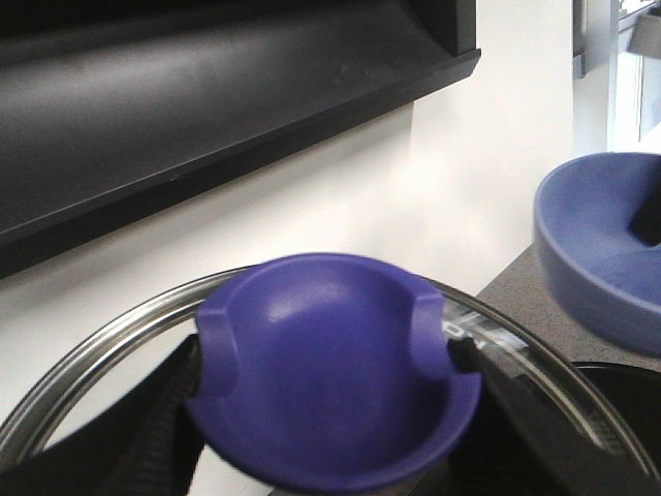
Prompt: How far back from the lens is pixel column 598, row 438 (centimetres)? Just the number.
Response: 14.5

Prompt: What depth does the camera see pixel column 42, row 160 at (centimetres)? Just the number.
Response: 24.3

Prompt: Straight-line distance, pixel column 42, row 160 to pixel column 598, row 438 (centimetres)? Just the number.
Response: 25.0

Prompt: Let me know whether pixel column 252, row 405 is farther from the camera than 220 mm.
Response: no

